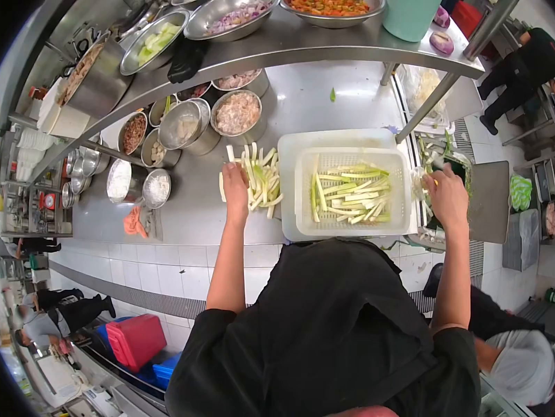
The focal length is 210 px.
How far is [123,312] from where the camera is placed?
197.1 cm

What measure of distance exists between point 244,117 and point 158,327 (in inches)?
92.32

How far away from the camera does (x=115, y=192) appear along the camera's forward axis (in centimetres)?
77.5

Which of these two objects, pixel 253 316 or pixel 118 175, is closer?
pixel 253 316

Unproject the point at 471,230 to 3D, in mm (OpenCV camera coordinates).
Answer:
(875, 100, 657)

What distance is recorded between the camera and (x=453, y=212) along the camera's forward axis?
0.30 m

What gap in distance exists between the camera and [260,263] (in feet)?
5.22

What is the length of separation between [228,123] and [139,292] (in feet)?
7.65

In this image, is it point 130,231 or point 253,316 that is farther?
point 130,231

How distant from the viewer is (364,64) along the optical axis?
67.9 cm

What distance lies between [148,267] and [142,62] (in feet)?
7.35

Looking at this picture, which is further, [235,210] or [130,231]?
[130,231]

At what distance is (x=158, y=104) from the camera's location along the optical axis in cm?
76.8

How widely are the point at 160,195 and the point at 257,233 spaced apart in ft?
1.50

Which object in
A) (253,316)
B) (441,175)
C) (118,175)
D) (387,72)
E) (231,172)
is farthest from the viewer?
(118,175)

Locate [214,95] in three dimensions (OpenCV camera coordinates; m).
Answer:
(-0.242, -0.415, 0.687)

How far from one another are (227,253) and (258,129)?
45.0 centimetres

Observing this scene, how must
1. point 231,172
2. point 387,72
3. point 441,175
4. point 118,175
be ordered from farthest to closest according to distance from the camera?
point 118,175
point 387,72
point 231,172
point 441,175

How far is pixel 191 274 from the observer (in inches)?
71.44

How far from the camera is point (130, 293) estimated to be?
2047mm

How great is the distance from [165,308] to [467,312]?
8.001 feet

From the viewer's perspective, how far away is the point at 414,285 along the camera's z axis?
1.40 m

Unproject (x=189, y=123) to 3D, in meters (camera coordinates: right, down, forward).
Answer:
(-0.315, -0.296, 0.664)
